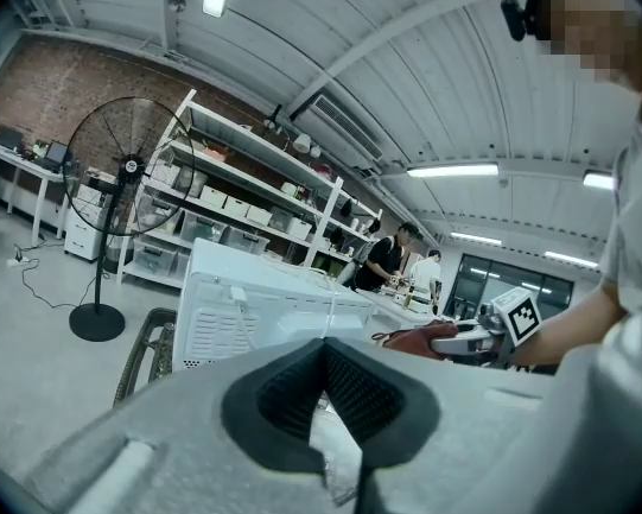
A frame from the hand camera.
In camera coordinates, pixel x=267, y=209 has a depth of 2289 mm.
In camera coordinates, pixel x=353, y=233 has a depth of 2638 mm.
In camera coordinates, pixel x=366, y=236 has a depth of 2755 mm.
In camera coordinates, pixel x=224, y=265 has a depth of 287 mm.
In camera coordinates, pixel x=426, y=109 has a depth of 1450 mm.
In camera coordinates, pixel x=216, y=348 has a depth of 248 mm.
